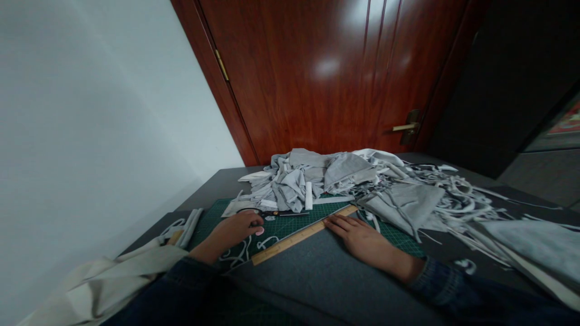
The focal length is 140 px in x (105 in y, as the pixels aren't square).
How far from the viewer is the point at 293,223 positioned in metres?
0.413

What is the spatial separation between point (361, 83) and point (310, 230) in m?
0.794

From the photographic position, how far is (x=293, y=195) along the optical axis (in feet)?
1.533

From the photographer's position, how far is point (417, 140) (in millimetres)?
758

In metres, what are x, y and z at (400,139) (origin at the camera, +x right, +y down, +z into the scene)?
(0.566, -0.178, 0.777)

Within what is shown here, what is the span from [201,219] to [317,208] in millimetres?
368

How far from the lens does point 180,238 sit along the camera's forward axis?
1.262 feet

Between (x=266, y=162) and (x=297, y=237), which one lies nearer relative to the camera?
(x=297, y=237)

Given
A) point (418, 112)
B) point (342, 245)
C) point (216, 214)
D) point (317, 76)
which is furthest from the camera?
point (418, 112)

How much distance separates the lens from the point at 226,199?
0.529 metres

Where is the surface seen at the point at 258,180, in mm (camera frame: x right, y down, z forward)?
(-163, 98, 623)

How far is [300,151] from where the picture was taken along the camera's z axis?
689 mm

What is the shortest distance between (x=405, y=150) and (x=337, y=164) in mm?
548

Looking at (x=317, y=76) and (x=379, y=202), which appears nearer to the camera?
(x=379, y=202)

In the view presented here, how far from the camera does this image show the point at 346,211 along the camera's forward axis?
42.0 centimetres

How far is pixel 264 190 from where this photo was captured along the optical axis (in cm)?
53.5

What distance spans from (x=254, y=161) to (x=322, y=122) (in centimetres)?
47.4

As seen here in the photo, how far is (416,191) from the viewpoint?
0.416m

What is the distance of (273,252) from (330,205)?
229mm

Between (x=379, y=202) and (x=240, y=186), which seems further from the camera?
(x=240, y=186)

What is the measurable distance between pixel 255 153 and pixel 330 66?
0.631 m

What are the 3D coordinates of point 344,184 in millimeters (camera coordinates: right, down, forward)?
(168, 99, 500)

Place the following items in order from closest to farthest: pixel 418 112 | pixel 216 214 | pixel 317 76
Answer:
pixel 216 214 → pixel 317 76 → pixel 418 112
